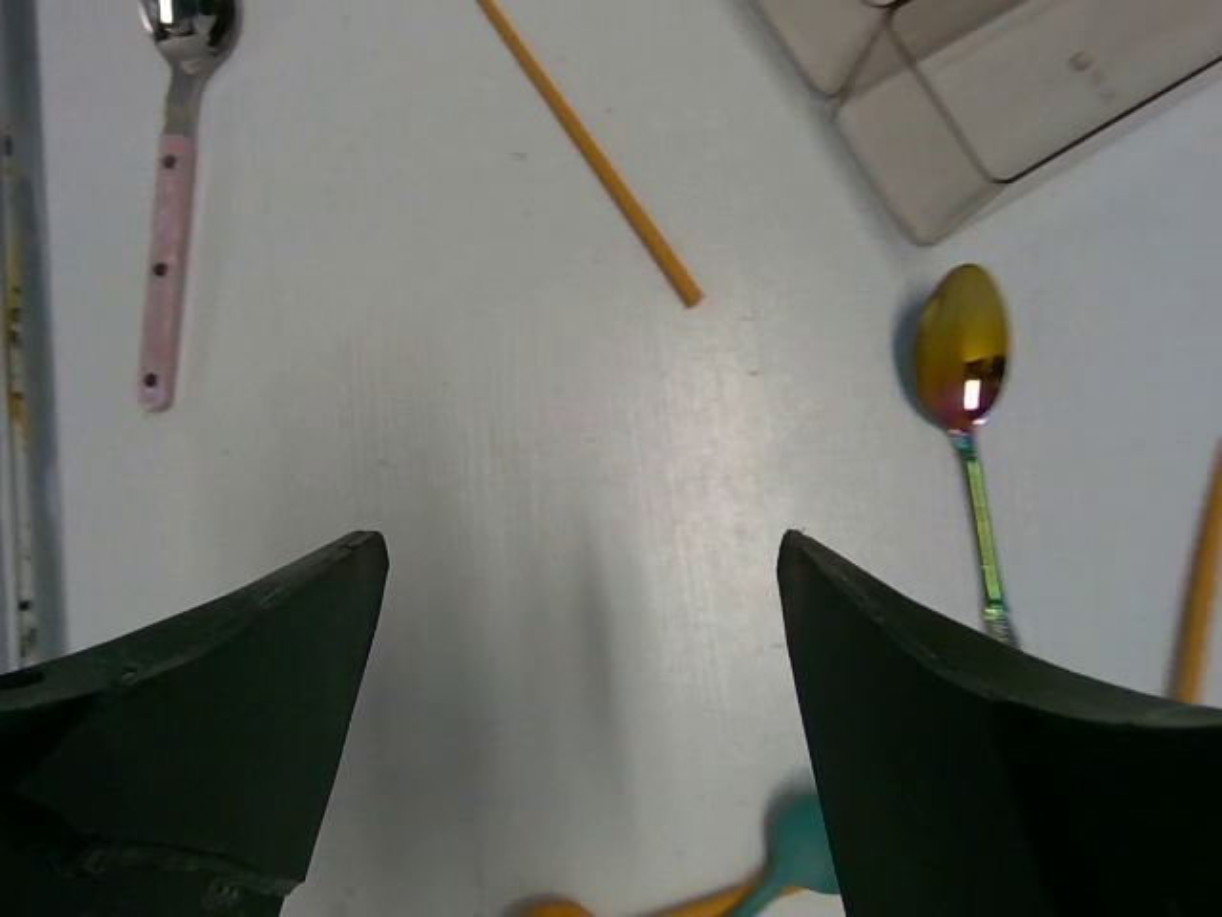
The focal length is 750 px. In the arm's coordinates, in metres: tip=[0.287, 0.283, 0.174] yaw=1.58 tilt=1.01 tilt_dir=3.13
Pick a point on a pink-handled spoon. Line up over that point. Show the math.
Pink-handled spoon: at (193, 33)
Spot straight below the gripper: (581, 558)
Gap right in the image ≈ -0.166 m
Gap up in the image ≈ 0.218 m
Image right, in the arm's axes = (cos(yaw), sin(yaw)) = (cos(1.58), sin(1.58)) = (-0.009, 1.000)
Image up, in the arm's axes = (-sin(yaw), cos(yaw)) = (-1.000, -0.009)
Move = gap right × image right + gap up × image up = -0.166 × (-0.009, 1.000) + 0.218 × (-1.000, -0.009) = (-0.217, -0.168) m
Goal = tip + move = (0.287, 0.283) + (-0.217, -0.168) = (0.070, 0.115) m
Distance to move = √((-0.217)² + (-0.168)²) = 0.274 m
Lined up before moving (within 0.02 m)? 0.274 ≥ 0.02, so no
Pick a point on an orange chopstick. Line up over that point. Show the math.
Orange chopstick: at (600, 163)
Spot straight below the gripper: (581, 558)
Gap right in the image ≈ 0.007 m
Gap up in the image ≈ 0.169 m
Image right, in the arm's axes = (cos(yaw), sin(yaw)) = (cos(1.58), sin(1.58)) = (-0.009, 1.000)
Image up, in the arm's axes = (-sin(yaw), cos(yaw)) = (-1.000, -0.009)
Move = gap right × image right + gap up × image up = 0.007 × (-0.009, 1.000) + 0.169 × (-1.000, -0.009) = (-0.169, 0.005) m
Goal = tip + move = (0.287, 0.283) + (-0.169, 0.005) = (0.118, 0.288) m
Distance to move = √((-0.169)² + 0.005²) = 0.169 m
Lined up before moving (within 0.02 m)? 0.169 ≥ 0.02, so no
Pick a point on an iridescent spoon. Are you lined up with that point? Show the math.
Iridescent spoon: at (961, 333)
Spot straight below the gripper: (581, 558)
Gap right in the image ≈ 0.150 m
Gap up in the image ≈ 0.089 m
Image right, in the arm's axes = (cos(yaw), sin(yaw)) = (cos(1.58), sin(1.58)) = (-0.009, 1.000)
Image up, in the arm's axes = (-sin(yaw), cos(yaw)) = (-1.000, -0.009)
Move = gap right × image right + gap up × image up = 0.150 × (-0.009, 1.000) + 0.089 × (-1.000, -0.009) = (-0.090, 0.149) m
Goal = tip + move = (0.287, 0.283) + (-0.090, 0.149) = (0.197, 0.432) m
Distance to move = √((-0.090)² + 0.149²) = 0.174 m
Lined up (within 0.02 m)? 0.174 ≥ 0.02, so no
